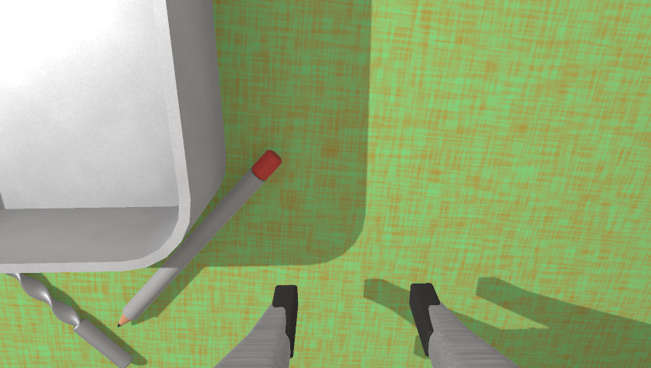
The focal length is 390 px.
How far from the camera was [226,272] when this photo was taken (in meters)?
0.190

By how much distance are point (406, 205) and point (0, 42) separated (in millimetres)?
179

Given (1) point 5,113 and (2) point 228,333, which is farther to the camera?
(2) point 228,333

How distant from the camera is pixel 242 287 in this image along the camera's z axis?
19.3cm

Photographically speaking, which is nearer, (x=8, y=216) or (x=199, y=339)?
(x=8, y=216)

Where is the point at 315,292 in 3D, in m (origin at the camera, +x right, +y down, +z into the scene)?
(-0.005, 0.054, 0.195)

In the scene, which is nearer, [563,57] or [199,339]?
[563,57]

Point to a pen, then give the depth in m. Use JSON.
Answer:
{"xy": [202, 235], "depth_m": 0.174}

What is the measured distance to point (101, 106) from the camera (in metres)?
0.160

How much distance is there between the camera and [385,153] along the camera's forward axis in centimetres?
17.3

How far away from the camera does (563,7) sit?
15.6 centimetres

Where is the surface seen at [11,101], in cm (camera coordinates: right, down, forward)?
(-12.8, -3.4, 15.9)

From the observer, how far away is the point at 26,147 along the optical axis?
16.5cm

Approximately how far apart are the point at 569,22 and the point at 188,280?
20.4 centimetres

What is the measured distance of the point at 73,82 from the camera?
15.7 cm

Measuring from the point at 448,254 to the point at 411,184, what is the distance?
1.66 inches

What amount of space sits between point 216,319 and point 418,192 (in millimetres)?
119

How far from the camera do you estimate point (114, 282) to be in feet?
0.624
